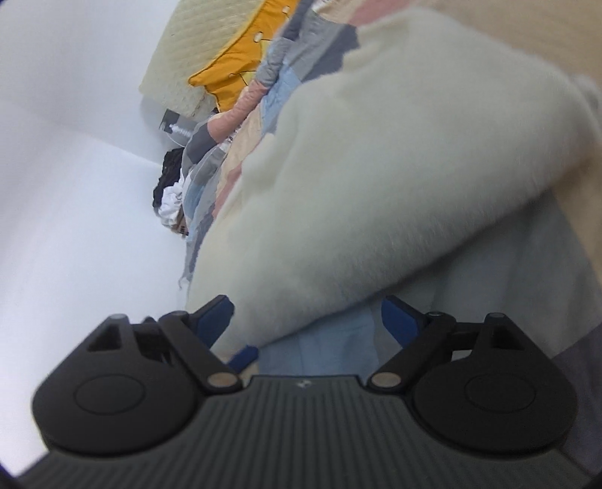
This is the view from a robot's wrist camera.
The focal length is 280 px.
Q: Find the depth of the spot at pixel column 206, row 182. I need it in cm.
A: About 93.3 centimetres
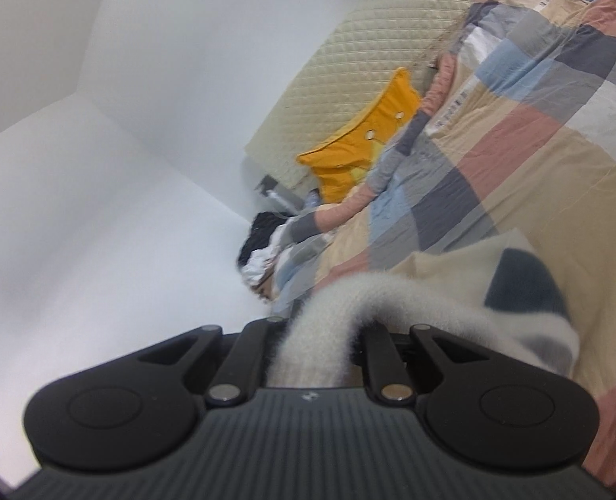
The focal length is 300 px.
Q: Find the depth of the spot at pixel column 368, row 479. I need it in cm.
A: About 3.5 centimetres
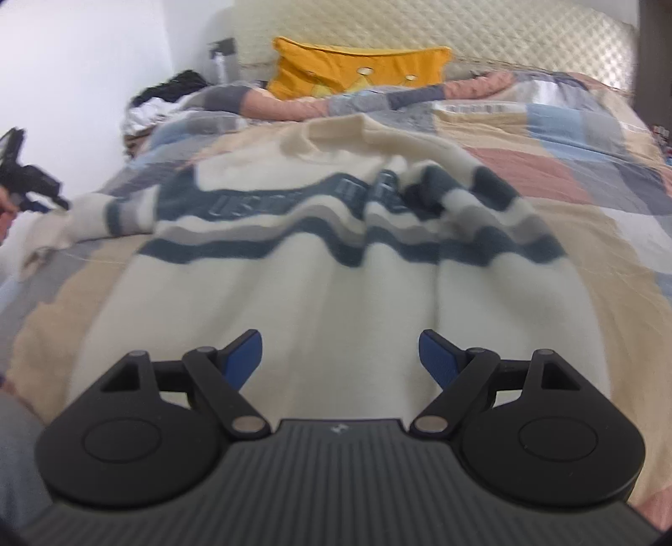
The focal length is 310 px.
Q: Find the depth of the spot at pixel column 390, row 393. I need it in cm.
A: About 19.0 centimetres
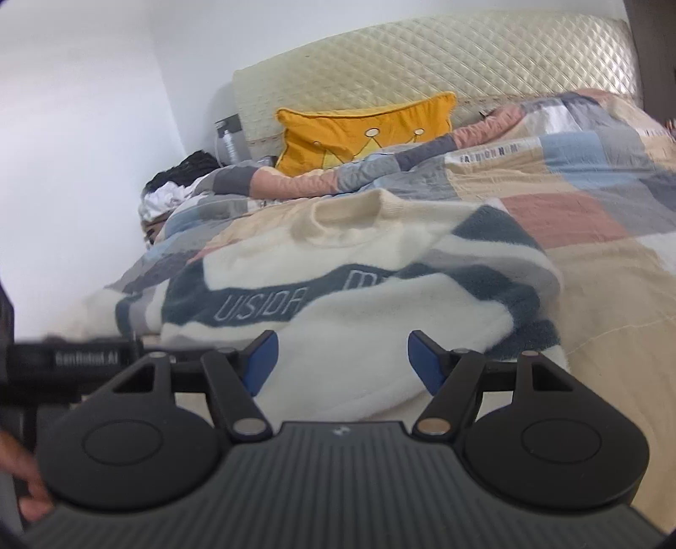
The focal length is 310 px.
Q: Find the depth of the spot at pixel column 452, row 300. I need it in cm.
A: About 26.0 centimetres
